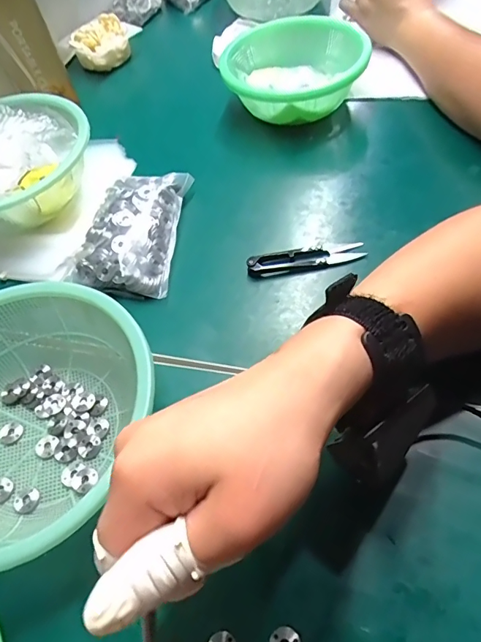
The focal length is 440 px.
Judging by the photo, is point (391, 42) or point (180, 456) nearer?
point (180, 456)

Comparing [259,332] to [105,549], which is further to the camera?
[259,332]

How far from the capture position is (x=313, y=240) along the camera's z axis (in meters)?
0.417

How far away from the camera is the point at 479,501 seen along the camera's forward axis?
10.82 inches

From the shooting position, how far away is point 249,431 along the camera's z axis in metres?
0.182

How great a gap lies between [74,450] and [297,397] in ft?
0.666

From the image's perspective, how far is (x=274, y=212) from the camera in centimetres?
45.1

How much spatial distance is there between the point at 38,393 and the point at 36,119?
1.052 feet

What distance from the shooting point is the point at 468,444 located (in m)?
0.291

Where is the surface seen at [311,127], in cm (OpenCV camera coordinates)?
(8.3, -22.7, 52.1)

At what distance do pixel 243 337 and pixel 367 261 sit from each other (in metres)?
0.132

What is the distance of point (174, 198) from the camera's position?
17.38 inches

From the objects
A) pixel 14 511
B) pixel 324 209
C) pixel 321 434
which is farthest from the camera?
pixel 324 209

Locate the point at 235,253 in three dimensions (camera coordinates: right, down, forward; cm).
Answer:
(-0.5, -6.5, 42.7)

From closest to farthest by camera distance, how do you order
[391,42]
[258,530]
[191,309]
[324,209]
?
[258,530] → [191,309] → [324,209] → [391,42]

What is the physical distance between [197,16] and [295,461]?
82.3cm

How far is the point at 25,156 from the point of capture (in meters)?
0.475

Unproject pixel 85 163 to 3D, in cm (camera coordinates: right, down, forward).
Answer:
(-17.0, -17.4, 49.0)

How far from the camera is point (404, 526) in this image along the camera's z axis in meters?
0.272

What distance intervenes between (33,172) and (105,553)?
1.291ft

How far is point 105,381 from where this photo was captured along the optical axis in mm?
351

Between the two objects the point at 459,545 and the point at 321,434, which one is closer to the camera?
the point at 321,434

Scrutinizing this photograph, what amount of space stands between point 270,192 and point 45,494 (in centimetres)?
34.5
